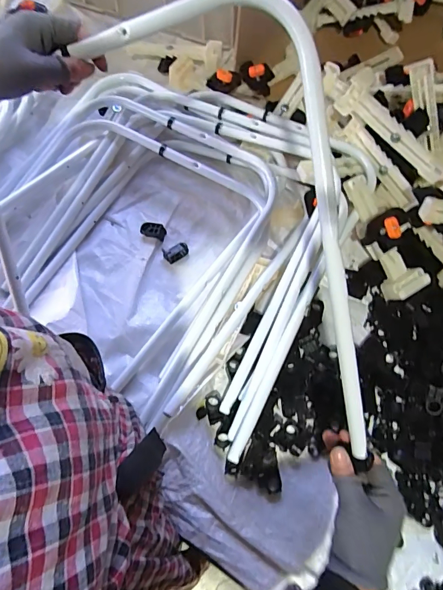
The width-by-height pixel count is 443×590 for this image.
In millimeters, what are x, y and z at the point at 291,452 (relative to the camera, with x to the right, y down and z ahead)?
(98, 220, 549)

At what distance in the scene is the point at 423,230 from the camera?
64.9cm

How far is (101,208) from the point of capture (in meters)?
0.711

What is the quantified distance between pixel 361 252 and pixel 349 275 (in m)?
0.057

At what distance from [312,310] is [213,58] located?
583mm

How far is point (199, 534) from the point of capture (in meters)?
0.500

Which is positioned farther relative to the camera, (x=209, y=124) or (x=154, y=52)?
(x=154, y=52)

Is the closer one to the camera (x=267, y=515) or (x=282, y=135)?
(x=267, y=515)

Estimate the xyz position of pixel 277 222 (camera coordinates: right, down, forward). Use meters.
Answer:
(0.102, -0.132, 0.713)

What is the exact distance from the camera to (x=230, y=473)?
537 mm

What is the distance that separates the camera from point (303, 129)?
0.699 meters

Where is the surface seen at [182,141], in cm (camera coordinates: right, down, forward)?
(-7.4, -29.1, 74.5)

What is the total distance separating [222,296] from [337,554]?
1.171ft

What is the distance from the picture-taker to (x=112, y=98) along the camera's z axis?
714mm

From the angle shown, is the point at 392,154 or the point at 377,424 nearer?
the point at 377,424

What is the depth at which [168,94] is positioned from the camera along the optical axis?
0.735 m

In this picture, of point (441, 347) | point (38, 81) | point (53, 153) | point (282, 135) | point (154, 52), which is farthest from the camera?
point (154, 52)

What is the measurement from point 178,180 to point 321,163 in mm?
456

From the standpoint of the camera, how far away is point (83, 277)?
667 mm

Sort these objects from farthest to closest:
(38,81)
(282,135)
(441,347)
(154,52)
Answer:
(154,52) → (282,135) → (441,347) → (38,81)

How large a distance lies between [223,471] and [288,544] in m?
0.121

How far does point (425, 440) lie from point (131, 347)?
1.457 ft

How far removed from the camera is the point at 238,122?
0.693 m
